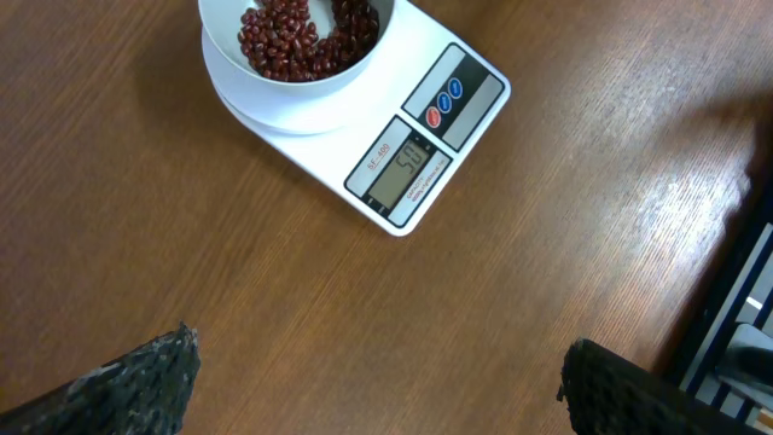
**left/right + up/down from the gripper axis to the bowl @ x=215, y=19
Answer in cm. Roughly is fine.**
left 11 centimeters, then up 8 centimeters

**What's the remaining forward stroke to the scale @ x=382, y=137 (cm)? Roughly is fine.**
22 centimeters

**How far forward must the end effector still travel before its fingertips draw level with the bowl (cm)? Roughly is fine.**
20 centimeters

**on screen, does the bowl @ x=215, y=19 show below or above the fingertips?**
above

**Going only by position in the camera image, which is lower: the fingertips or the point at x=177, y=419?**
the point at x=177, y=419

